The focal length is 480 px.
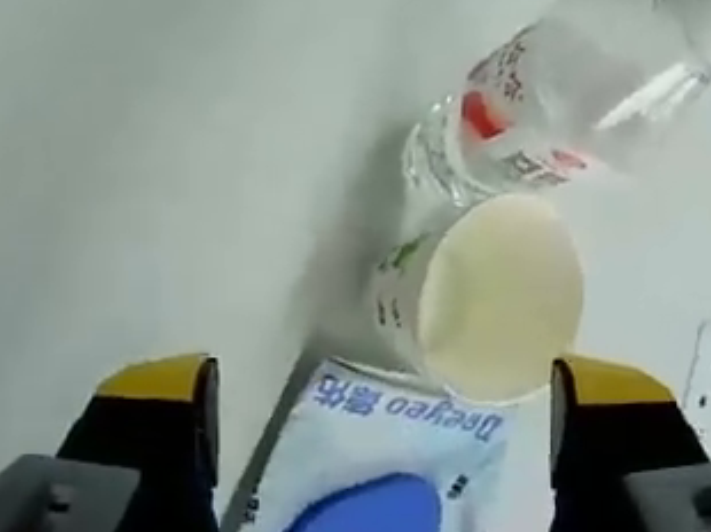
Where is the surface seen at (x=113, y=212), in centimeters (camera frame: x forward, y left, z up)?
(19.1, 10.5, 1.8)

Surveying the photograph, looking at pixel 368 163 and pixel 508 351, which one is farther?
pixel 368 163

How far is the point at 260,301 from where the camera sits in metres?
0.210

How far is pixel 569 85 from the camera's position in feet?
0.393

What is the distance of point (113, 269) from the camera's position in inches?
7.50

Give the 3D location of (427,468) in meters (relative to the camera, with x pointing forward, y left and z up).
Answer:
(0.221, -0.033, -0.101)

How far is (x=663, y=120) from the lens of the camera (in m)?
0.114

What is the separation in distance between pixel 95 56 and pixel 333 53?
120 millimetres

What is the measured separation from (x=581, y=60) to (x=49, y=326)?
0.734 feet

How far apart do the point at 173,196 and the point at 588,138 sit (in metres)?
0.165

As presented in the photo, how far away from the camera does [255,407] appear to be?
207 millimetres

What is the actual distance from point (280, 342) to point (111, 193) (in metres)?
0.098

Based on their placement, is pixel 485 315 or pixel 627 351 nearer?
pixel 485 315

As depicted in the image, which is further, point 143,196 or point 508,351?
point 143,196

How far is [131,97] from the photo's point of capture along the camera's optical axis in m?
0.194

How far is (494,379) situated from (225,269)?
0.119 m

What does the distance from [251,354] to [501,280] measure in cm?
11.2

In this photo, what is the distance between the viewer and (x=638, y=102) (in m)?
0.111

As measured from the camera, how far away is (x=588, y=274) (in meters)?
0.268

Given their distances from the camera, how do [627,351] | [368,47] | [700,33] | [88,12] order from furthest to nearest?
[627,351]
[368,47]
[88,12]
[700,33]

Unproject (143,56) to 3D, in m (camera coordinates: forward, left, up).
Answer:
(0.196, 0.102, 0.093)

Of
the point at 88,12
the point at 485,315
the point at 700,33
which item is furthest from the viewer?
the point at 88,12

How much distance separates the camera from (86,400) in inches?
7.23
